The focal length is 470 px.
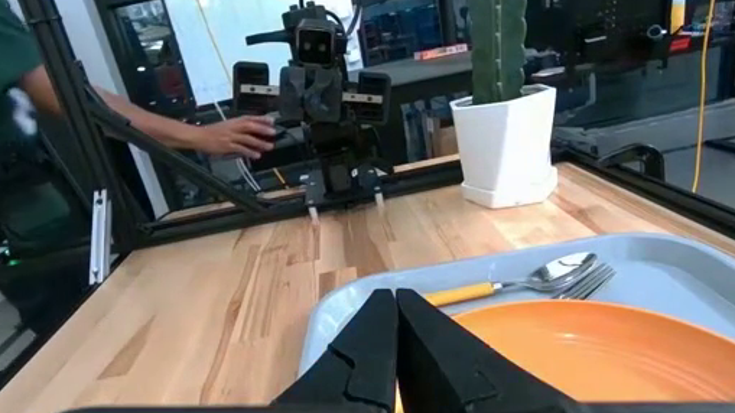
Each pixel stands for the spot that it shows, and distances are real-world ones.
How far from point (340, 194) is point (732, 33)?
103.42 inches

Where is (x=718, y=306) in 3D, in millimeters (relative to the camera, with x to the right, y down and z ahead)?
(272, 78, 363)

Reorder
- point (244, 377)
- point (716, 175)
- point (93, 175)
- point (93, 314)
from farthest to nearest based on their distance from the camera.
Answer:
point (716, 175) > point (93, 175) > point (93, 314) > point (244, 377)

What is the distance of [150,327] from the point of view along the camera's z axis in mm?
506

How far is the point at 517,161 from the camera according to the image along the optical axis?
24.10 inches

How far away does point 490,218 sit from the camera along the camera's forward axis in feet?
2.011

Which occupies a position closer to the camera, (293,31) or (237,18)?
(293,31)

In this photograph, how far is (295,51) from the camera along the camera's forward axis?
0.626 m

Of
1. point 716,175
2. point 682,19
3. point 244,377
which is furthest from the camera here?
point 716,175

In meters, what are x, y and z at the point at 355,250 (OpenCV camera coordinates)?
(-0.015, 0.057, 0.598)

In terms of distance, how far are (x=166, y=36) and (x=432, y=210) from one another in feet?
10.908

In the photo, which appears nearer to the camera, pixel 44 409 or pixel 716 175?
pixel 44 409

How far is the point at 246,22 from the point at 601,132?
9.122ft

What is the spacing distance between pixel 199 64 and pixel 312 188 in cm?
277.6

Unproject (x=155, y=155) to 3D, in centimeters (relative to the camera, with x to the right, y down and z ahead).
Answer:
(-32.9, -7.9, 71.5)

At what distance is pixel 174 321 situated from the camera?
1.676 feet

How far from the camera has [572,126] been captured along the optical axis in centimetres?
372.9

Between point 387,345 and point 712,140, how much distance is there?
4081 mm

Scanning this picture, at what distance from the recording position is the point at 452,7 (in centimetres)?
138.8

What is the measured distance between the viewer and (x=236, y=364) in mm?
415

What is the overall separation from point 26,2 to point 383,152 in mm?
758

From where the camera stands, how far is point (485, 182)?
25.21 inches

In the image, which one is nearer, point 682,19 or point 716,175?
point 682,19
